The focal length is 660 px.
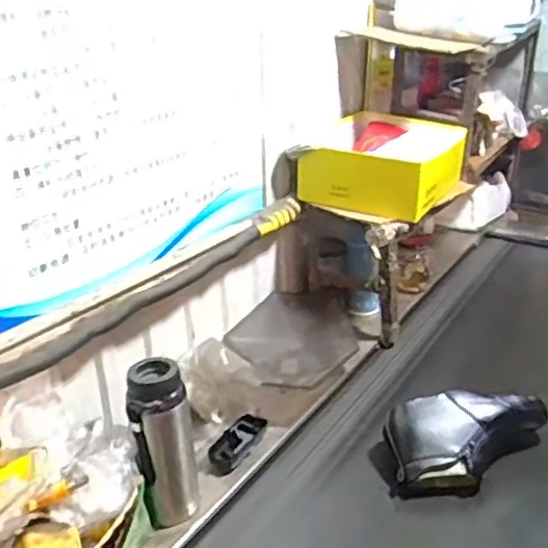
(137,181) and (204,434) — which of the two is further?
(204,434)

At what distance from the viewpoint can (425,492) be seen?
109.2 cm

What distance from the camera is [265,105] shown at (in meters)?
1.30

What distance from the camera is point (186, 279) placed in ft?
4.00

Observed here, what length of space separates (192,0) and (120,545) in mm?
789

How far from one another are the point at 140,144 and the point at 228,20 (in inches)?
10.79

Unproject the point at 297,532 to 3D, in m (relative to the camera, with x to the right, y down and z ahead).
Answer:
(0.040, 0.408, 1.076)

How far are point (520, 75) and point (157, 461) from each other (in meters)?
1.60

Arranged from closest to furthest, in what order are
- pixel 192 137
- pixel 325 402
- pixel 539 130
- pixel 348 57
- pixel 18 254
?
1. pixel 18 254
2. pixel 192 137
3. pixel 325 402
4. pixel 348 57
5. pixel 539 130

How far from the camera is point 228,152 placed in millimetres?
1244

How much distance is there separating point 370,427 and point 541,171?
1191mm

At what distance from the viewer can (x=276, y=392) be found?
4.082 feet

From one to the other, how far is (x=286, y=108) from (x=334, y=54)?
0.701ft

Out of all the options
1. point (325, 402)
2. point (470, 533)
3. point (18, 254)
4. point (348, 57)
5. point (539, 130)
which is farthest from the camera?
point (539, 130)

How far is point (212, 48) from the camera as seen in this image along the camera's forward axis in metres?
1.11

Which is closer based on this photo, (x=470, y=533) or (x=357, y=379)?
(x=470, y=533)

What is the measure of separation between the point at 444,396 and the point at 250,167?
577mm

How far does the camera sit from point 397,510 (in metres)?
1.07

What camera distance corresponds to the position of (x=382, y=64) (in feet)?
5.52

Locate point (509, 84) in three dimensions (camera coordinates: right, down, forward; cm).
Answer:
(74.5, -59.9, 200.2)

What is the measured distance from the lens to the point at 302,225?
5.034 feet

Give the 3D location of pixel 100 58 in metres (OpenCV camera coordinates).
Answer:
(-0.240, -0.299, 0.918)

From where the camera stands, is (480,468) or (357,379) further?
(357,379)
